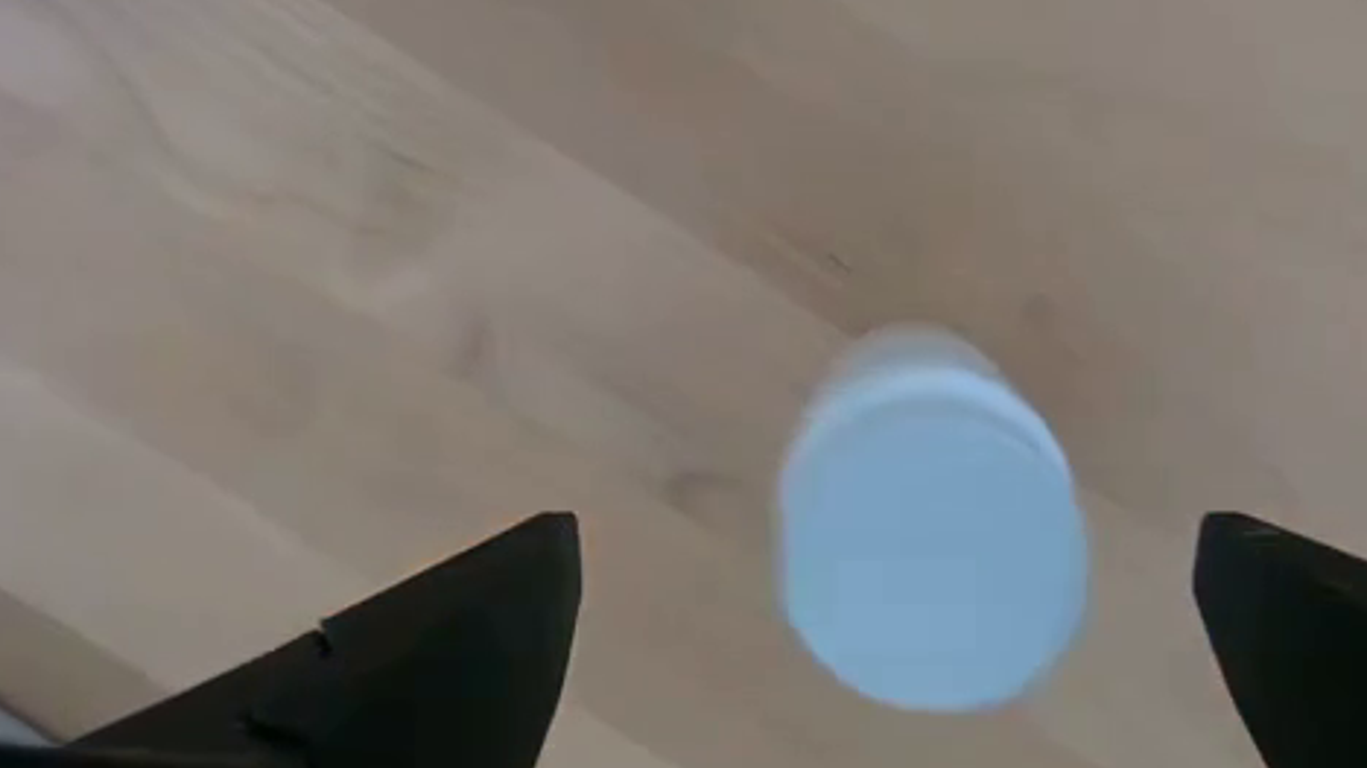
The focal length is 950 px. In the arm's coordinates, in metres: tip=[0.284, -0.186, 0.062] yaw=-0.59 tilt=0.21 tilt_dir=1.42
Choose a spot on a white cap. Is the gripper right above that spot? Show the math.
White cap: pixel (927, 509)
Going straight down, the gripper lands at: (885, 546)
Offset right in the picture ≈ 0.004 m
Offset up in the picture ≈ 0.005 m
Picture right, in the arm's axes = (cos(yaw), sin(yaw)) = (cos(-0.59), sin(-0.59)) = (0.831, -0.556)
Picture up, in the arm's axes = (-sin(yaw), cos(yaw)) = (0.556, 0.831)
Move = offset right * picture right + offset up * picture up = 0.004 * (0.831, -0.556) + 0.005 * (0.556, 0.831) = (0.006, 0.002) m
Goal = tip + move = (0.284, -0.186) + (0.006, 0.002) = (0.290, -0.184) m
Distance to move = sqrt(0.006^2 + 0.002^2) = 0.006 m
Lined up (within 0.02 m)? 0.006 < 0.02, so yes
